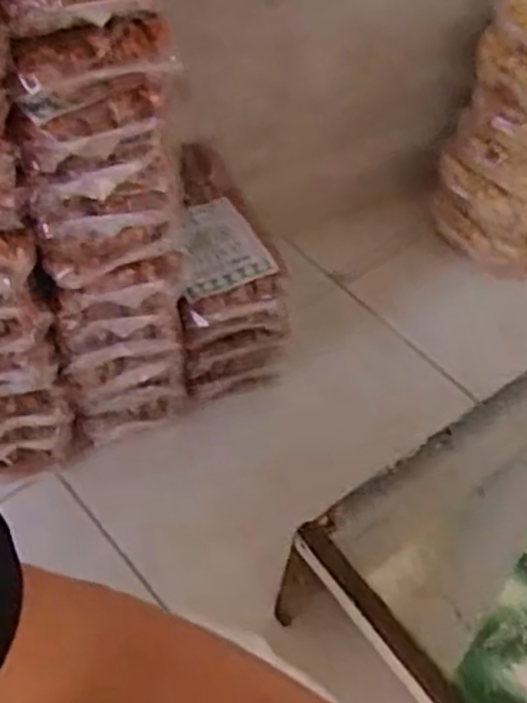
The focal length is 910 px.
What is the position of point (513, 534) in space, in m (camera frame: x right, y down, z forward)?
(0.183, 0.133, 0.700)

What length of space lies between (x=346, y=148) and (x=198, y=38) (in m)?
0.285

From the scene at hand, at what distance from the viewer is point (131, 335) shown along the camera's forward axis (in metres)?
0.790

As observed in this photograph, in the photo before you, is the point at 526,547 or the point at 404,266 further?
the point at 404,266

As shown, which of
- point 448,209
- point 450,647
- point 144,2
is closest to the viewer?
point 144,2

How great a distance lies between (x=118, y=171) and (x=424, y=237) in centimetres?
57.9

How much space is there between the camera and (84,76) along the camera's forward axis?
548 mm

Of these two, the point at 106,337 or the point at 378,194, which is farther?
the point at 378,194

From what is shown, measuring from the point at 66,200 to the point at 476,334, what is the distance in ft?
2.003

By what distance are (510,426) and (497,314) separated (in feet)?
1.215

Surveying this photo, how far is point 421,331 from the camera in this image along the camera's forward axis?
1094 millimetres

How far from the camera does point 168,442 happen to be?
90.1 centimetres

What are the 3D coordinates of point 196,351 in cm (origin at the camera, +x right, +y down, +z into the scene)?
(-6.5, -0.1, 86.6)

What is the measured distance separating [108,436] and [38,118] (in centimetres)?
39.9

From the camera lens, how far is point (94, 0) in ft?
1.739

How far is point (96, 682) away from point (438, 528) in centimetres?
43.3

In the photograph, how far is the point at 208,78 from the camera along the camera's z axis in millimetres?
859

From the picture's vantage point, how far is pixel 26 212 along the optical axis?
2.042ft

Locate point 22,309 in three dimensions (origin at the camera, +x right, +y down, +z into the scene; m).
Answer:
(-0.182, -0.031, 0.675)

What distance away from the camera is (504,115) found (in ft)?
3.163

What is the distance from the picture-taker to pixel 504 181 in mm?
1029

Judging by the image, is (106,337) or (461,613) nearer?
(461,613)

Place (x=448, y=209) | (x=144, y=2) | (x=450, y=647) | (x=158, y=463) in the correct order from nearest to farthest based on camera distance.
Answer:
(x=144, y=2)
(x=450, y=647)
(x=158, y=463)
(x=448, y=209)
